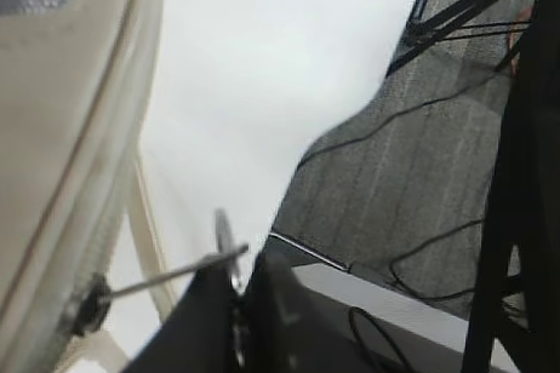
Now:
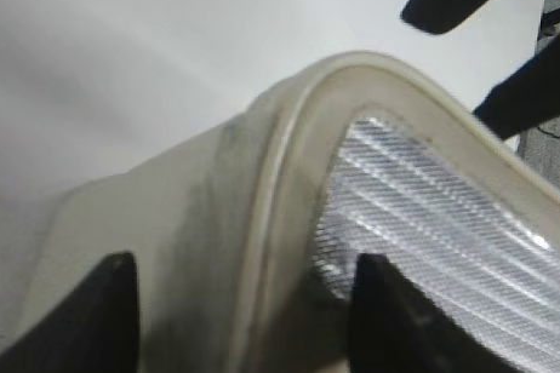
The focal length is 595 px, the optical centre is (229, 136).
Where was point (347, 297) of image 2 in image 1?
on the gripper
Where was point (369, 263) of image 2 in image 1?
on the gripper
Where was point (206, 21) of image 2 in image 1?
out of view
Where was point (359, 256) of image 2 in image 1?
on the gripper
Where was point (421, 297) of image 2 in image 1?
on the gripper
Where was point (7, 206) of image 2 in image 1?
out of view
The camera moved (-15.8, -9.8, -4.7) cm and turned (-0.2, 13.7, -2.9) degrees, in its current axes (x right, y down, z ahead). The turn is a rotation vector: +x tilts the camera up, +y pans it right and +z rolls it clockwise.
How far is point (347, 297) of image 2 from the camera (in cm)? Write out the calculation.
Match in image 1: it moves with the camera, so can't triangulate
Estimated depth ≈ 11.5 cm
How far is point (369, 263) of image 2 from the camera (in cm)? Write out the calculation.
Match in image 1: it moves with the camera, so can't triangulate
Estimated depth ≈ 11.0 cm
